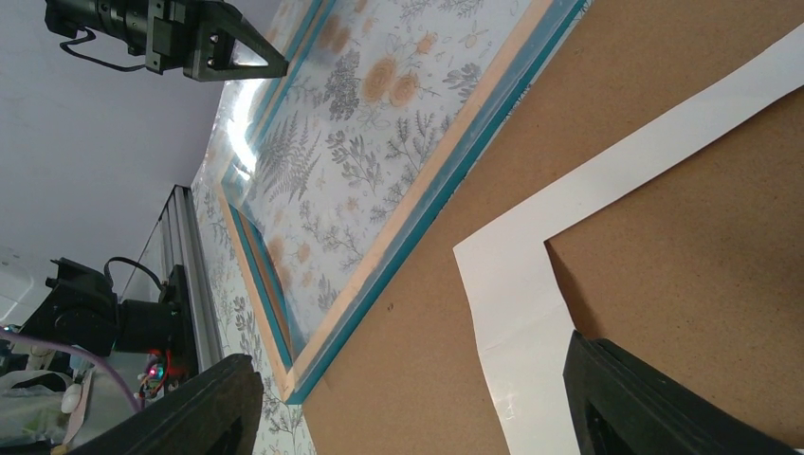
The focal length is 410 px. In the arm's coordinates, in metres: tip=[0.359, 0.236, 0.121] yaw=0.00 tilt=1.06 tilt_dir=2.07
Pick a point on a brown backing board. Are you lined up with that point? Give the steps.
Brown backing board: at (679, 265)
Going straight down, the gripper lands at: (584, 392)
Gap right in the picture ≈ 0.044 m
Gap up in the picture ≈ 0.043 m
Picture right, in the arm's axes = (cos(yaw), sin(yaw)) = (cos(0.00), sin(0.00)) = (1.000, 0.000)
Picture up, in the arm's axes = (-sin(yaw), cos(yaw)) = (0.000, 1.000)
Move = gap right × picture right + gap up × picture up = 0.044 × (1.000, 0.000) + 0.043 × (0.000, 1.000) = (0.044, 0.043) m
Goal = tip + move = (0.359, 0.236) + (0.044, 0.043) = (0.403, 0.279) m
Distance to move = √(0.044² + 0.043²) = 0.062 m
Lined up (within 0.02 m)? 0.062 ≥ 0.02, so no
